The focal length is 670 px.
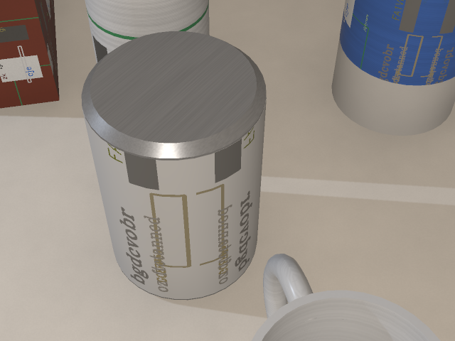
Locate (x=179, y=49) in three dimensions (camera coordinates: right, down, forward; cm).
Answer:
(-2.0, -5.1, 28.2)

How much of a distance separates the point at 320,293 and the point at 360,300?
0.014 meters

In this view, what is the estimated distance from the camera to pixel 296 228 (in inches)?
14.06

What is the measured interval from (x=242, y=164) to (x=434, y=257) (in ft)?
0.443

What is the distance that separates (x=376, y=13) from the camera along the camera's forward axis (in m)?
0.349

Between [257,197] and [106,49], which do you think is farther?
[106,49]

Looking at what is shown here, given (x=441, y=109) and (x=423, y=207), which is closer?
(x=423, y=207)

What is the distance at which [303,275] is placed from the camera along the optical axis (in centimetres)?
25.2

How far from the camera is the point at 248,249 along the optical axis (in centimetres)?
32.3

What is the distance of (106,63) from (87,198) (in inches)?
4.51

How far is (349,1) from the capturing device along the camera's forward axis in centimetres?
36.9

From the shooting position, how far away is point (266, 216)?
1.188ft

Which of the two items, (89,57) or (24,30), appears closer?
(24,30)

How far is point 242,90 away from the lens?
0.265 m

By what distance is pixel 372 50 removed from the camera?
365mm

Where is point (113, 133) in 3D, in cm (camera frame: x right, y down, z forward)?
(-4.3, -1.4, 25.1)

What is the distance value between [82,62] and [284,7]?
150 millimetres
